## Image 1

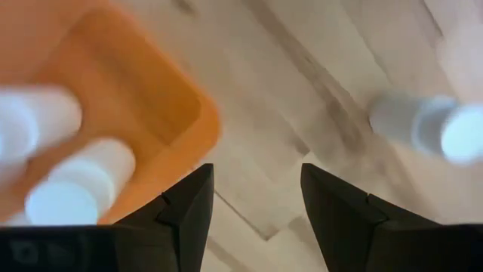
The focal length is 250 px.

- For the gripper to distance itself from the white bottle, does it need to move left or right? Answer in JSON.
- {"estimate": "right"}
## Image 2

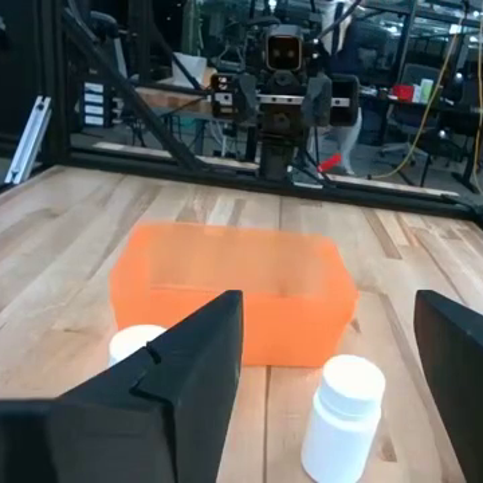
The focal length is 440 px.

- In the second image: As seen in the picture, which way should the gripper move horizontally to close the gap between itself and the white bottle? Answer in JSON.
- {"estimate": "right"}
